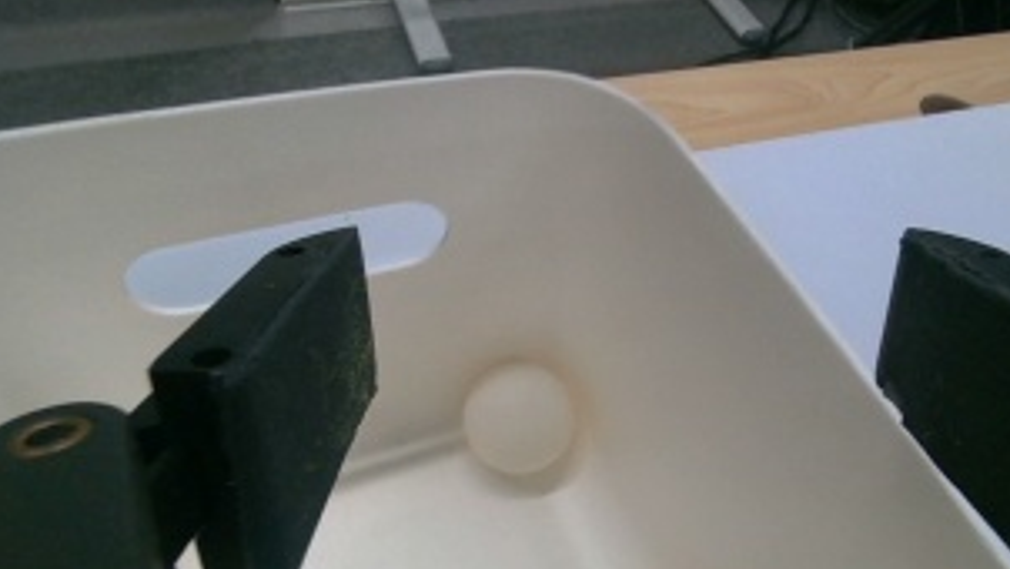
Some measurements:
Input: Is the white ball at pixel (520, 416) more than 2.1 cm wide from edge to edge?
Output: yes
Input: Judging by the photo, is the white ball more to the left or more to the right than the white bin at pixel (740, 510)?
Output: left
Input: Using the white ball as the origin, is the white bin at pixel (740, 510) up or down along the image's vertical axis?
Output: down
Input: With respect to the white bin at pixel (740, 510), where is the white ball in depth from the camera: farther or closer?
Output: farther
